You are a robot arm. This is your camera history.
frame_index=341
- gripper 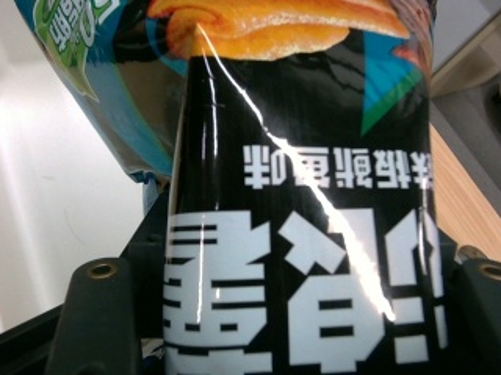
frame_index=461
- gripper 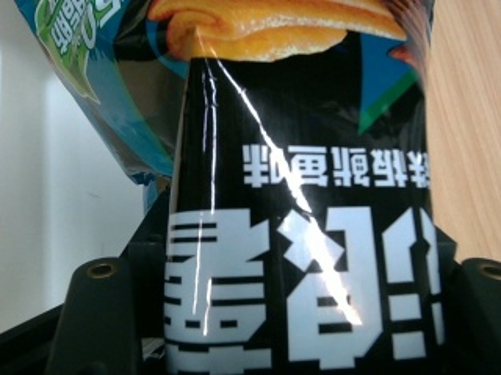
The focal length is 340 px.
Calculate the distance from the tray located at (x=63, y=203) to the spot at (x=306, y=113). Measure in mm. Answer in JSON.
{"answer_mm": 184}
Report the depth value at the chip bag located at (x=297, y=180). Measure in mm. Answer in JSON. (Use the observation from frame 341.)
{"answer_mm": 61}
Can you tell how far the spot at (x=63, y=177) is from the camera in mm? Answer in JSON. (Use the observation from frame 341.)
{"answer_mm": 255}
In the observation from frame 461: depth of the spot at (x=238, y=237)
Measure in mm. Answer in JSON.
{"answer_mm": 59}
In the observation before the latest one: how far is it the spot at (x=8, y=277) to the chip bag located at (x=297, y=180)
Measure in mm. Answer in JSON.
{"answer_mm": 220}
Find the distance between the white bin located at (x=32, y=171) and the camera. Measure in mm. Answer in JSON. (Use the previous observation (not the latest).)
{"answer_mm": 249}
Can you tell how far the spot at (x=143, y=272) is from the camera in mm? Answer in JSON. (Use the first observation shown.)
{"answer_mm": 77}
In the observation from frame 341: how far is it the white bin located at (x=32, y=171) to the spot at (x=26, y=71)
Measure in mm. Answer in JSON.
{"answer_mm": 95}
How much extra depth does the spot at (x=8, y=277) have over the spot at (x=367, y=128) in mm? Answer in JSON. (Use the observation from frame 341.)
{"answer_mm": 140}
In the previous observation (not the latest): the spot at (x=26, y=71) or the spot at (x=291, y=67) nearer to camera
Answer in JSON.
{"answer": "spot at (x=291, y=67)"}
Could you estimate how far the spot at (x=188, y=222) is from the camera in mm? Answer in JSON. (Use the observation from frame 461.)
{"answer_mm": 60}
